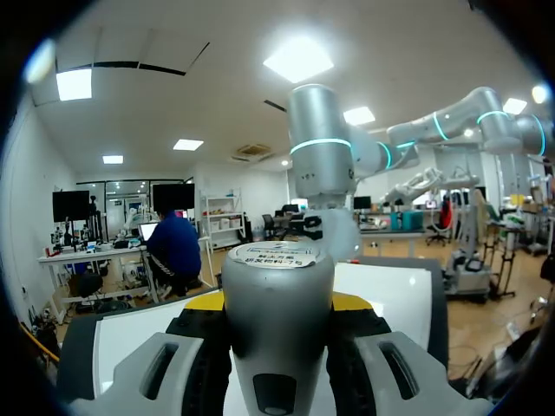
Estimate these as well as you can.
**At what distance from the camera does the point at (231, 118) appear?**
2.78 meters.

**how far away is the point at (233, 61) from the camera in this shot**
1.44 meters.

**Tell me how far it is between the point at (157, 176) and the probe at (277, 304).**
6.43 meters.

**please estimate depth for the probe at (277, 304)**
0.06 meters.

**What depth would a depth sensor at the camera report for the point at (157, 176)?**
4.89 meters.

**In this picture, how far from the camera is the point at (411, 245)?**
1.30 meters.

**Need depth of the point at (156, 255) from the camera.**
1.38 meters.

